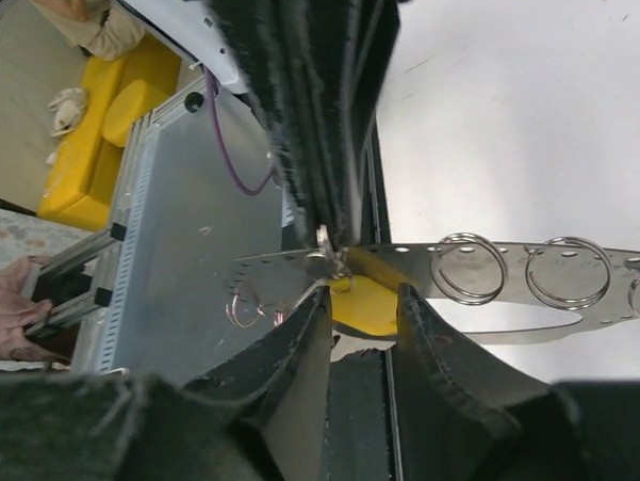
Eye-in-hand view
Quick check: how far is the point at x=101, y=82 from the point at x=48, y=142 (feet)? From the point at x=101, y=82 to the point at x=48, y=142 it is 1.5 ft.
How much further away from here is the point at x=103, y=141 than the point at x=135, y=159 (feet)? The distance from the camera to the point at x=103, y=141 exceeds that to the point at x=135, y=159 by 5.0 ft.
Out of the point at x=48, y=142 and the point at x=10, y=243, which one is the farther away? Between the point at x=48, y=142 and the point at x=10, y=243, the one lying at greater depth is the point at x=48, y=142.
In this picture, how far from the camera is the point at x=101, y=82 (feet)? The point at x=101, y=82 sits 9.0 ft from the camera.
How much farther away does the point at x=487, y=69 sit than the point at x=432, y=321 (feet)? From the viewpoint, the point at x=487, y=69 is farther than the point at x=432, y=321 by approximately 1.2 ft.
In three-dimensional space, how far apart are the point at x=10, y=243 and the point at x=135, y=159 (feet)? Taking depth into account, the point at x=10, y=243 and the point at x=135, y=159 are 5.6 ft apart.
